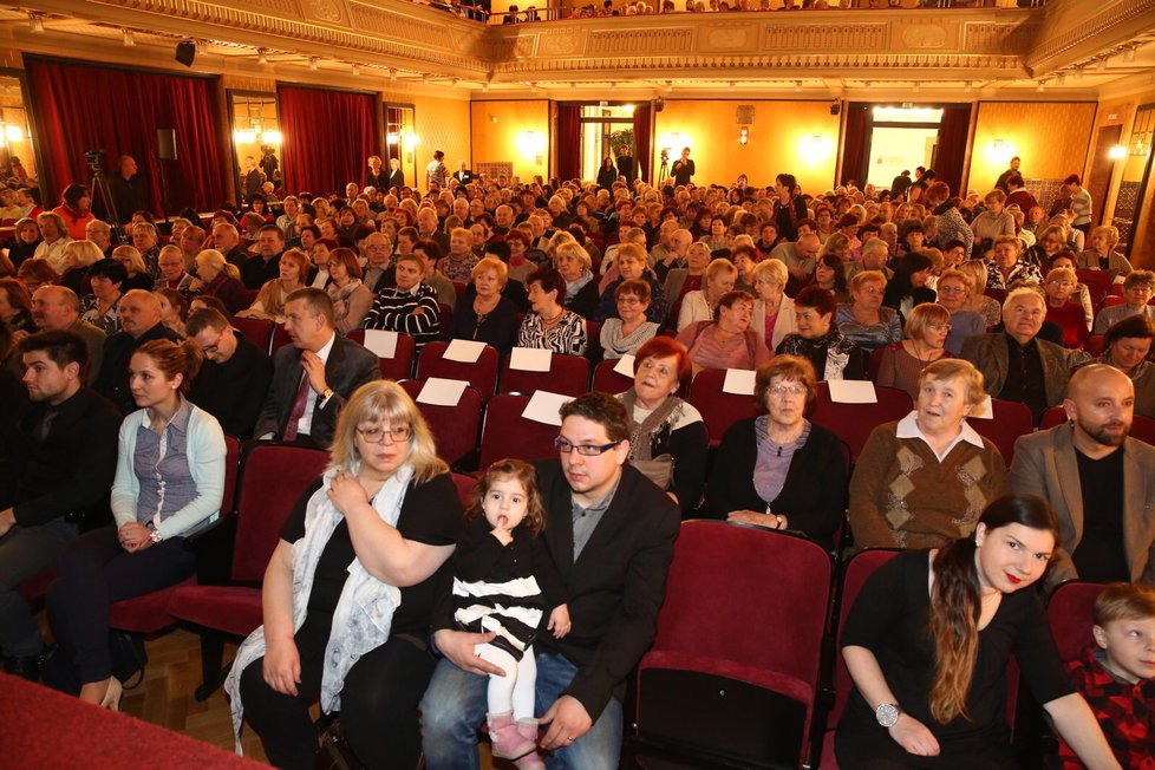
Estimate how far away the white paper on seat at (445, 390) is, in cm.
356.6
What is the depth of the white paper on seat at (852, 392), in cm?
351.0
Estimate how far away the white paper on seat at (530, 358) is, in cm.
403.9
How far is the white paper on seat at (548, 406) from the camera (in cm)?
331.1
